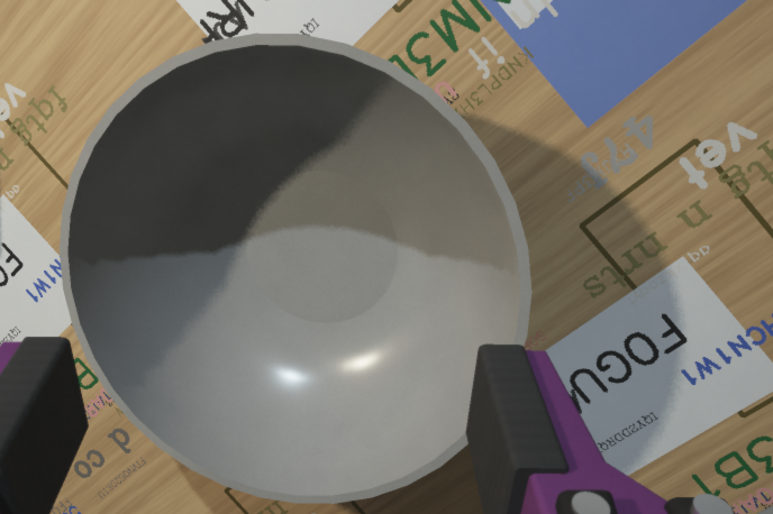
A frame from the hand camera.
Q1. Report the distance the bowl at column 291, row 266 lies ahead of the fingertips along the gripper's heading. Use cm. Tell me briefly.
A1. Looks like 12.8 cm.

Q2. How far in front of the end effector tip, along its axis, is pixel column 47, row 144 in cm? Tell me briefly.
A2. 16.3 cm or so.

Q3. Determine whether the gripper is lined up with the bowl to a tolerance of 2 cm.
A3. No.

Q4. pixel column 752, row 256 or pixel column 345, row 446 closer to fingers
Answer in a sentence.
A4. My pick is pixel column 345, row 446.

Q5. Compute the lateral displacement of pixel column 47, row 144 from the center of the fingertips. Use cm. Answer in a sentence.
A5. My estimate is 10.4 cm left.

